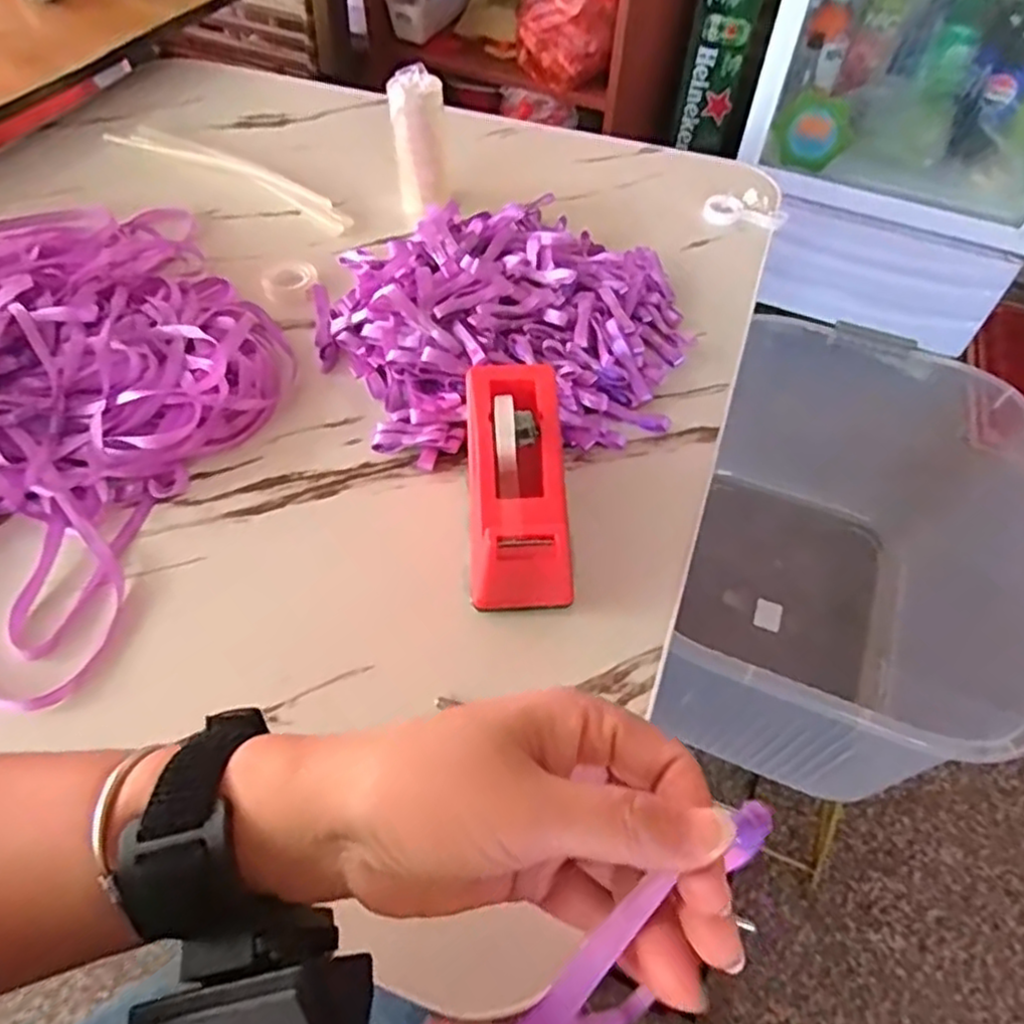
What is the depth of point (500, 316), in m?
0.53
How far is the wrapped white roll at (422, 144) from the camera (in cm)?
64.4
